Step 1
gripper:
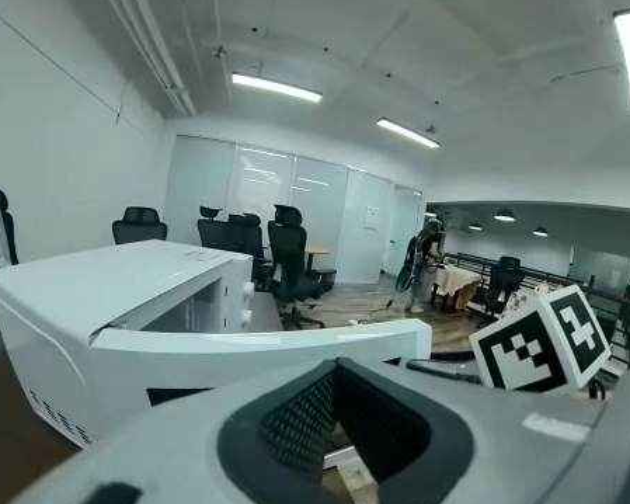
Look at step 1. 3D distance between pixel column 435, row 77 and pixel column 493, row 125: 1.47 m
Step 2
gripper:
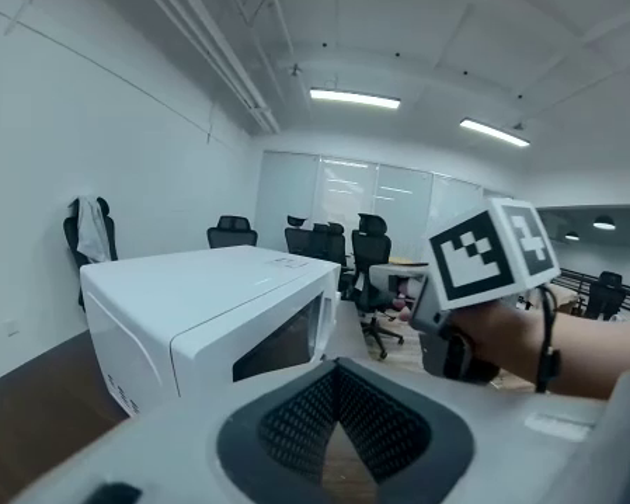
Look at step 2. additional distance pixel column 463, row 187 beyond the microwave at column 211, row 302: 3.32 m
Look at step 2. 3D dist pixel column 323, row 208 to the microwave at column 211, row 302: 3.82 m
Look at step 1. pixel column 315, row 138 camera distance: 3.87 m
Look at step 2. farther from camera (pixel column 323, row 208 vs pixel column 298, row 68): pixel column 323, row 208
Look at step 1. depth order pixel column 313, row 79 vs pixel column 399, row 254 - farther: pixel column 399, row 254
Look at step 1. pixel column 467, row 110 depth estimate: 2.91 m
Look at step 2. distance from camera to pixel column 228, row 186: 3.27 m
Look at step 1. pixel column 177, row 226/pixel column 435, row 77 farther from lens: pixel column 177, row 226
